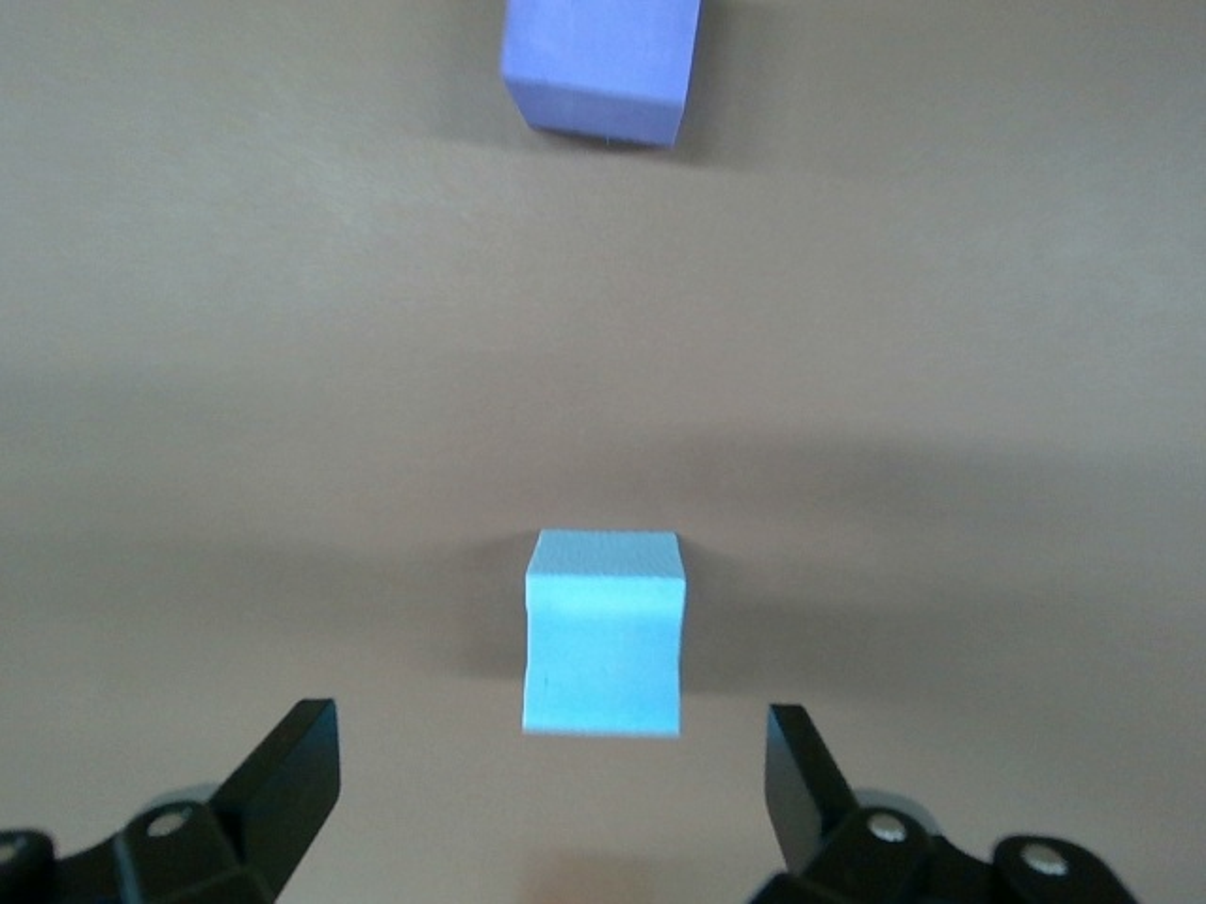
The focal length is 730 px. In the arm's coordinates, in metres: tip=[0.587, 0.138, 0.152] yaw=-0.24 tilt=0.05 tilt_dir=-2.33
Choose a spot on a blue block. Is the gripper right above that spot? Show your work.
Blue block: at (605, 588)
Where the gripper would land: (583, 566)
Error right in the image ≈ 0.008 m
Error up in the image ≈ -0.005 m
Image right, in the arm's axes = (cos(yaw), sin(yaw)) = (cos(-0.24), sin(-0.24)) = (0.971, -0.238)
Image up, in the arm's axes = (-sin(yaw), cos(yaw)) = (0.238, 0.971)
Move = error right · image right + error up · image up = 0.008 · (0.971, -0.238) + (-0.005) · (0.238, 0.971) = (0.007, -0.007) m
Target = tip + move = (0.587, 0.138) + (0.007, -0.007) = (0.594, 0.131) m
Distance to move = √(0.007² + (-0.007)²) = 0.010 m
Lined up (within 0.02 m)? 0.010 < 0.02, so yes
